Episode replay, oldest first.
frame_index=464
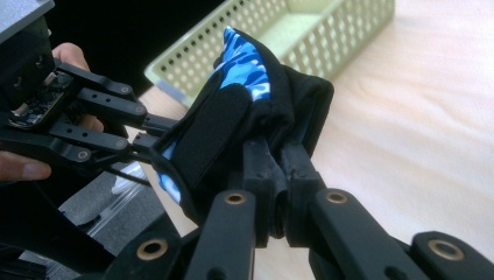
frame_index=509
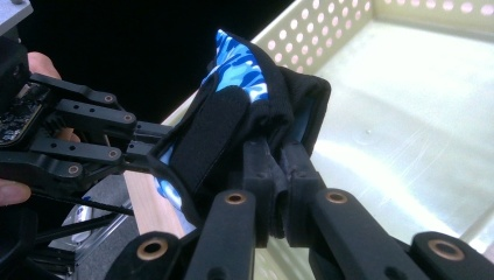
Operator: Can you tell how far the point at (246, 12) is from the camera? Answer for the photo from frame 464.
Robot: 0.411 m.
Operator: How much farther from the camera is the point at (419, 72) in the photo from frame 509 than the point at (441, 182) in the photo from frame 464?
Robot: 0.041 m.
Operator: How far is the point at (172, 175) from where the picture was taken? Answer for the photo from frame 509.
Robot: 0.099 m.
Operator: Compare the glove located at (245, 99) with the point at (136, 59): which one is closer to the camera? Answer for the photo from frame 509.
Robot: The glove located at (245, 99).
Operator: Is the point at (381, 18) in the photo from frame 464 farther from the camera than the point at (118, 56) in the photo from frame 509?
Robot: No.
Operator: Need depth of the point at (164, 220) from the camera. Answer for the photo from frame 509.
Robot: 0.280 m.
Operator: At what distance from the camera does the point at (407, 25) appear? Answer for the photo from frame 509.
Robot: 0.260 m.
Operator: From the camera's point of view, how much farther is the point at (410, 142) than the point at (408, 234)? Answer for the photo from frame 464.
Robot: 0.039 m.
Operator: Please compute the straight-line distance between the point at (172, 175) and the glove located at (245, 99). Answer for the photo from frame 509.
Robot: 0.041 m.
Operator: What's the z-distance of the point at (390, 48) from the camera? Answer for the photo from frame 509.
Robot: 0.256 m.
